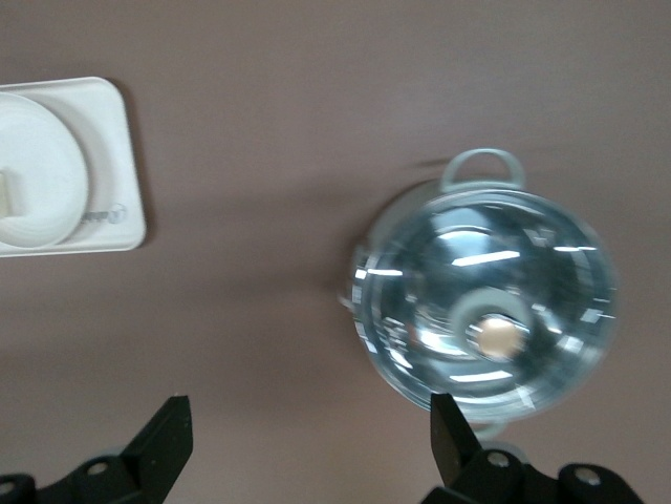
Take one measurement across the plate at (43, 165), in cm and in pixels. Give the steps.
Physical size: about 18.7 cm
Edge pixels: (44, 107), (44, 246)
Apparent size = 246 - 107 = 139 px
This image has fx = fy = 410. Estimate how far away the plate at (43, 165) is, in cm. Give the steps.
Depth = focal length * physical size / apparent size = 410 * 18.7 / 139 = 55.2 cm
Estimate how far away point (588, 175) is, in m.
0.48
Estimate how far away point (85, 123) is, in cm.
51.8
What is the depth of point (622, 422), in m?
0.55
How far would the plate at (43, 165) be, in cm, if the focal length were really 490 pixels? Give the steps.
Depth = focal length * physical size / apparent size = 490 * 18.7 / 139 = 65.9 cm
